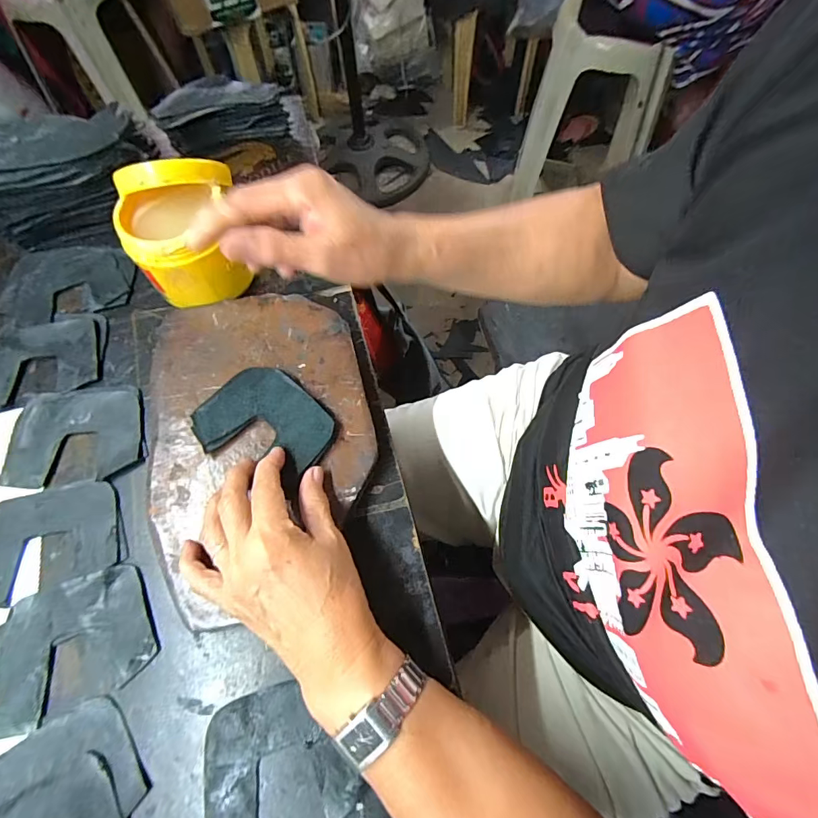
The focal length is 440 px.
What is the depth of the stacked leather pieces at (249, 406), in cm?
34.1
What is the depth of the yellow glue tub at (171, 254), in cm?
38.7
